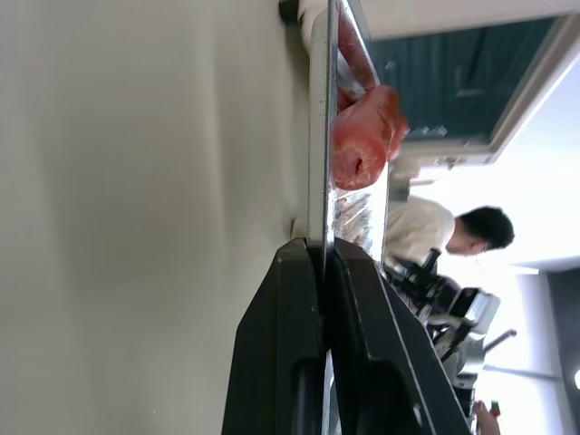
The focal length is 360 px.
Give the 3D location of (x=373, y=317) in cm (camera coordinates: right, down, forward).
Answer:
(1.5, 1.7, 6.3)

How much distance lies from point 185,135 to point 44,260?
0.237 ft

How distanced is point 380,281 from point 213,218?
0.11 metres

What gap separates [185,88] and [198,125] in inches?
0.63

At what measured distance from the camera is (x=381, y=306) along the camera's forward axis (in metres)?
0.07

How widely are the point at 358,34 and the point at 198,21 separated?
6.8 centimetres

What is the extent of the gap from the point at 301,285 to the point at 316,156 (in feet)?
0.09

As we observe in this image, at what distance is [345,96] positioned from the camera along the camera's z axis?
150 millimetres

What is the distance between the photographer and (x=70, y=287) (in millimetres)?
99

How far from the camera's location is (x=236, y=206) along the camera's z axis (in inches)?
7.22

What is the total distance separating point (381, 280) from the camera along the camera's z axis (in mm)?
70

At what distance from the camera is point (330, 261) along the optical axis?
8.0 centimetres

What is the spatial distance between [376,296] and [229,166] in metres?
0.12

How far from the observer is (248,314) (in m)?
0.07

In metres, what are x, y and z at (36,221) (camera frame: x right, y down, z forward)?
(-0.065, 0.001, 0.091)

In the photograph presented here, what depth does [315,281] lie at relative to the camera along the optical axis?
71 mm

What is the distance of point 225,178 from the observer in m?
0.17

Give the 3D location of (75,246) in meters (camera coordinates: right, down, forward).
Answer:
(-0.061, 0.008, 0.100)
